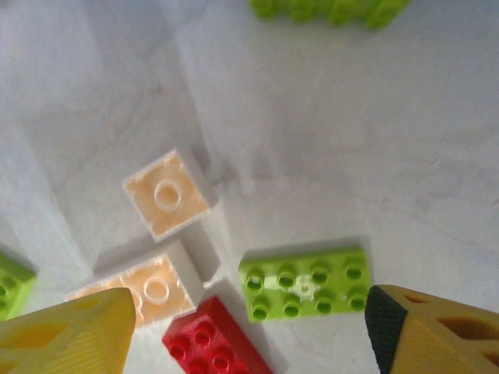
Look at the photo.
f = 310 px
Question: If the image were flipped left-to-right, on which side of the red brick at [214, 343] would the green brick at [306, 284] be, right or left?
Answer: left

Question: Poking the red brick at [214, 343] so it drifts away from the green brick at [306, 284]: left or right side, as the camera sees it?
Answer: right

